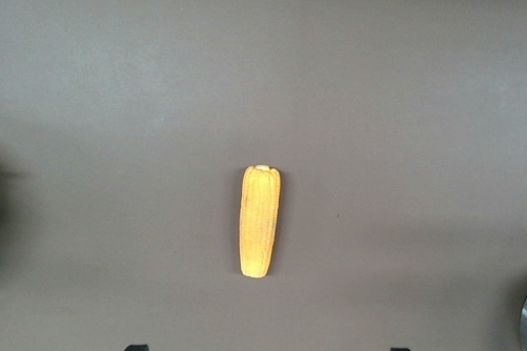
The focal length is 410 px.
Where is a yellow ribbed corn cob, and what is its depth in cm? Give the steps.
Position in the image: (261, 184)
Edges: (253, 277), (262, 165)
Apparent size = √((262 - 253)² + (277 - 165)²) = 112 px
True size ≈ 15.5 cm
Distance from the camera = focal length · true size / apparent size = 410 · 15.5 / 112 = 56.7 cm
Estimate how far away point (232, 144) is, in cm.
56.9
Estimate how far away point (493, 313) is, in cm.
61.9
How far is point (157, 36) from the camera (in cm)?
54.2
